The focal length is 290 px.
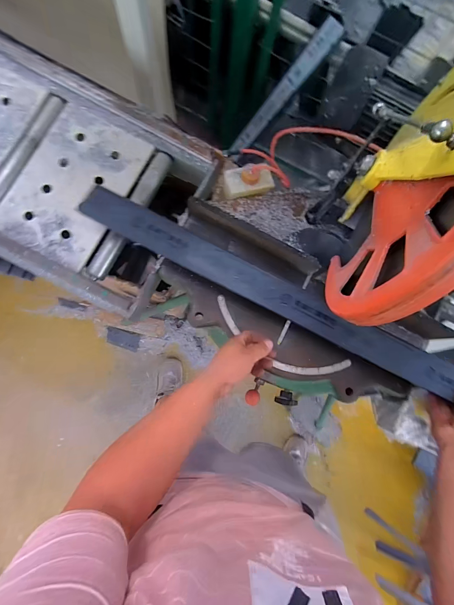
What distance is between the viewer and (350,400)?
1.913 ft

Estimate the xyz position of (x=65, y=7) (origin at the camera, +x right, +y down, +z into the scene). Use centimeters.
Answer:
(-49.3, -90.0, 90.0)

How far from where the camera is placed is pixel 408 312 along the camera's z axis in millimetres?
248

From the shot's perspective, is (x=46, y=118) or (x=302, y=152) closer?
(x=46, y=118)

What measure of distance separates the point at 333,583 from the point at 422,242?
31.2 centimetres

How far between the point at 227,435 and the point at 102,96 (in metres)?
1.216

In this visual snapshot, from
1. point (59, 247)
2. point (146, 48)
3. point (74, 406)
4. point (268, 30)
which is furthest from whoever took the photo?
point (74, 406)

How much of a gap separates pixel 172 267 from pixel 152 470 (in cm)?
35.6

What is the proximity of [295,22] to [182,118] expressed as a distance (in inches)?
22.69

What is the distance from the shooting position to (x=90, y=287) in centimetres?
57.8

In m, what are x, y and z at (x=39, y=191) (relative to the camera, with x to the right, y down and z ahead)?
(-0.372, -0.219, 0.584)

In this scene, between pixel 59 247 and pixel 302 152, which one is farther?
pixel 302 152

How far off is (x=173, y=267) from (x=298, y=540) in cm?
46.1

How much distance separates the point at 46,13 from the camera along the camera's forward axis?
920mm

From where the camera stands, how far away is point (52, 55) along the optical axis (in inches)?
40.64

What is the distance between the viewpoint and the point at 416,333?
23.83 inches

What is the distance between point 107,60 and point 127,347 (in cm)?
109.0

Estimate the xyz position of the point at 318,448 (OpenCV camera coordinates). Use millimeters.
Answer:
(407, 650, 1312)

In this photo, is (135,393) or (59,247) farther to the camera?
(135,393)

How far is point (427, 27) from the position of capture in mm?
1495

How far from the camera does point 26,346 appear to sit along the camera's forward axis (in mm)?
1289

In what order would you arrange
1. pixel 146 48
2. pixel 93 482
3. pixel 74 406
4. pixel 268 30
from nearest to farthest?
pixel 93 482 → pixel 146 48 → pixel 268 30 → pixel 74 406

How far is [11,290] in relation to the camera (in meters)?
1.280
